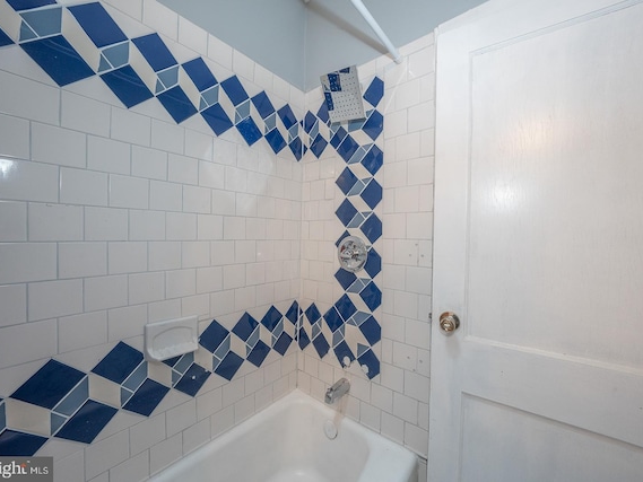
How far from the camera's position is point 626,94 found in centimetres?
60

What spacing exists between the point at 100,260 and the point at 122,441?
591 mm

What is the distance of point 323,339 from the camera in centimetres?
131

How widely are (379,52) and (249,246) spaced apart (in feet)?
3.36

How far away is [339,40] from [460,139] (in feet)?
2.77

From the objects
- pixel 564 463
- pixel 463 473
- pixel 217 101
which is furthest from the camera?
pixel 217 101

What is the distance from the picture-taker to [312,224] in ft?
4.49

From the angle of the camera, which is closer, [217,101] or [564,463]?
[564,463]

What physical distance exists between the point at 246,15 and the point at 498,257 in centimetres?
141

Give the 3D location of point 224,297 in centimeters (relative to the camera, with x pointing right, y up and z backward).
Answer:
(-40, -24, -111)

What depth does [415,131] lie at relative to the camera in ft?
3.30

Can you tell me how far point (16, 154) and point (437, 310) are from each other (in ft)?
4.19

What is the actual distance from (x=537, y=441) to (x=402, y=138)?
3.62ft

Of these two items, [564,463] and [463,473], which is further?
[463,473]

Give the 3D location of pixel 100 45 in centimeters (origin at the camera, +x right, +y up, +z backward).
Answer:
(-64, 57, -81)

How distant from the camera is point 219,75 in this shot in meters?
1.08

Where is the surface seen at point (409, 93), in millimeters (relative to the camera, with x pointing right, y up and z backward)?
(358, 593, -1022)

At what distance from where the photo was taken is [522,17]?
0.74m

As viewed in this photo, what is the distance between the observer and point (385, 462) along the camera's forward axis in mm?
992

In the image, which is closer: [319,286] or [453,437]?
[453,437]

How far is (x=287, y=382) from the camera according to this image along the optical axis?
1.39 m

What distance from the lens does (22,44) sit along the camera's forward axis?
0.71m

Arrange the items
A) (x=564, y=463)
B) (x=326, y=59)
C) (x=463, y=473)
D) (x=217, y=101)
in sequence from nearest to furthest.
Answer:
1. (x=564, y=463)
2. (x=463, y=473)
3. (x=217, y=101)
4. (x=326, y=59)
